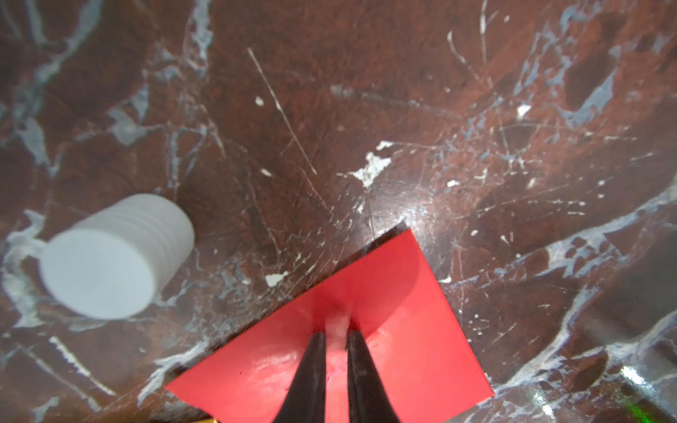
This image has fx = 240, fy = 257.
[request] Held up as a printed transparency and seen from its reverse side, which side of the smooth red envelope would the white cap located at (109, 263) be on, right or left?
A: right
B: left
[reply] A
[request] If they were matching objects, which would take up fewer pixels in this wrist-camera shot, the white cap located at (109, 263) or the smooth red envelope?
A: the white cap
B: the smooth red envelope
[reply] B
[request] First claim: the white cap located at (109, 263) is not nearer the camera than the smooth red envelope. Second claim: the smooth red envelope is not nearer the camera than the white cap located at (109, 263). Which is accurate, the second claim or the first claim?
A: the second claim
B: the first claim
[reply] A
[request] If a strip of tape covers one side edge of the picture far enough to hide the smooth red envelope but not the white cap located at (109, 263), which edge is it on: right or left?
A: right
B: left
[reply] A
